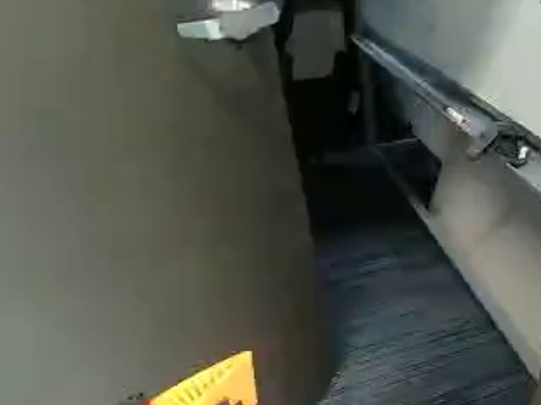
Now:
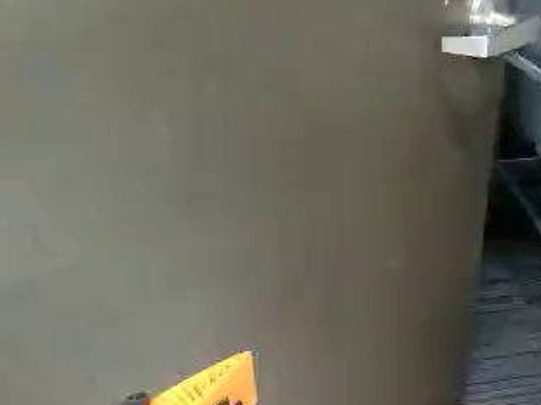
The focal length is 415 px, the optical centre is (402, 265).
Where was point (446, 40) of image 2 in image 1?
[181, 26]
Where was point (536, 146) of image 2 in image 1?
[412, 128]
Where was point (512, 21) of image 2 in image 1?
[249, 6]
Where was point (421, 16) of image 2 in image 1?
[151, 7]
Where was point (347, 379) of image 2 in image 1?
[170, 344]
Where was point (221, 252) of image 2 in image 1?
out of view
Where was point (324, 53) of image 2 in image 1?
[37, 43]
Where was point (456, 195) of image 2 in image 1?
[257, 167]
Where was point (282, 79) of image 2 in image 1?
out of view
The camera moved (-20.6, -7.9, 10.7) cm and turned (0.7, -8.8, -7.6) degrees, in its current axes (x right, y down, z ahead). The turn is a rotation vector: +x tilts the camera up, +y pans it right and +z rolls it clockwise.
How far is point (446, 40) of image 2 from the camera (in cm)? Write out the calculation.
Match in image 1: (181, 26)
Lens distortion: small
Corrected for the turn = (181, 26) rotated by (-0.7, 8.8, 7.6) degrees = (288, 25)
Shift in x = 288 - 446 = -158 px
Pixels from centre = 288 - 402 = -114 px
Depth = (focal length * move right - pixels from centre * move ahead) / shift = (415 * (-20.6) - (-114) * 10.7) / (-158) = (-8549 - (-1219.8)) / (-158) = -7329.2 / (-158) = 46.4 cm
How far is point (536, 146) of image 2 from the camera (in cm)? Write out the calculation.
Match in image 1: (412, 128)
Lens distortion: small
Corrected for the turn = (412, 128) rotated by (-0.7, 8.8, 7.6) degrees = (494, 138)
Shift in x = 494 - 536 = -42 px
Pixels from centre = 494 - 402 = 92 px
Depth = (focal length * move right - pixels from centre * move ahead) / shift = (415 * (-20.6) - 92 * 10.7) / (-42) = (-8549 - 984.4) / (-42) = -9533.4 / (-42) = 227.0 cm
